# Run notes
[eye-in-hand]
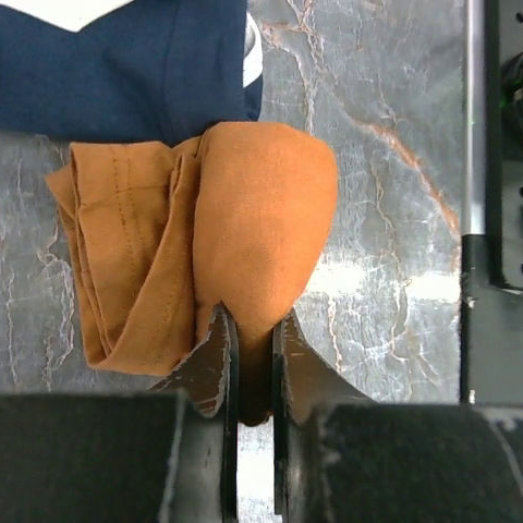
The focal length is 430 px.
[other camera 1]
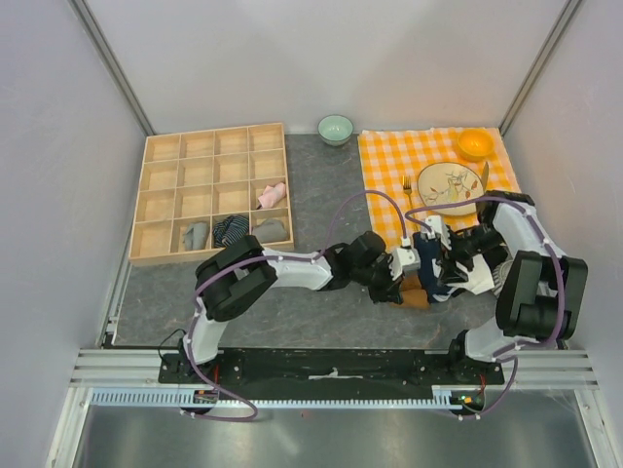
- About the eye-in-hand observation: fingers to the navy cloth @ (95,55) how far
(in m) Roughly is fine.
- 0.11 m
